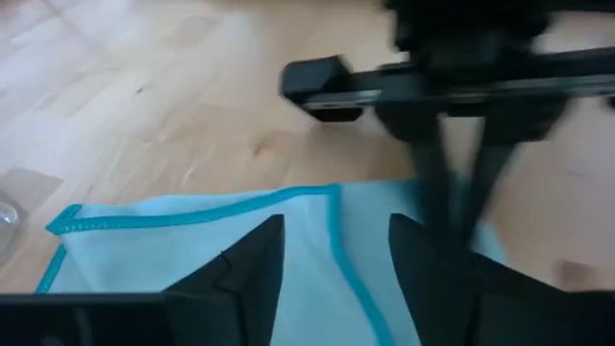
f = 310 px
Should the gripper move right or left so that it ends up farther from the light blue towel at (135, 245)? Right
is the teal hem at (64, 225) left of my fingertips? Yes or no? Yes
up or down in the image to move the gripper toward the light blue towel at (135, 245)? Down
